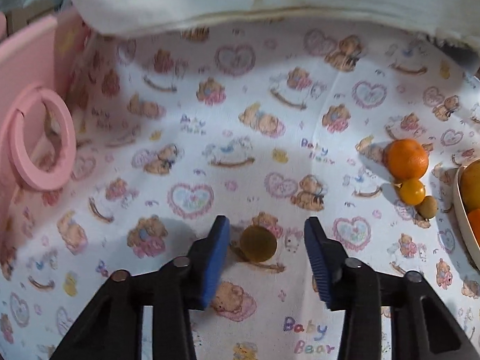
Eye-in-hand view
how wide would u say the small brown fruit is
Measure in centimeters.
2.4 cm
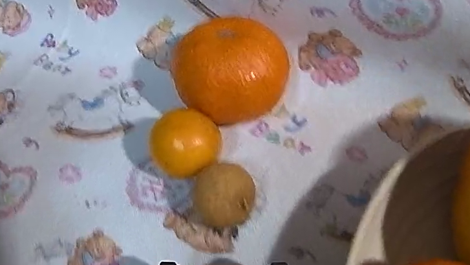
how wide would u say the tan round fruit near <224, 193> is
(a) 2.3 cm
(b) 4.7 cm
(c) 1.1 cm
(a)
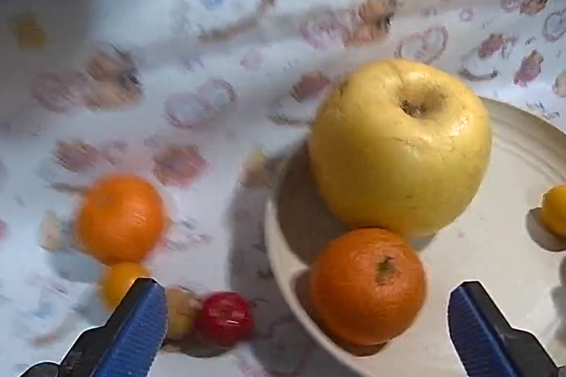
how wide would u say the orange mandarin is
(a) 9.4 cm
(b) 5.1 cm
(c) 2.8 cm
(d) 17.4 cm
(b)
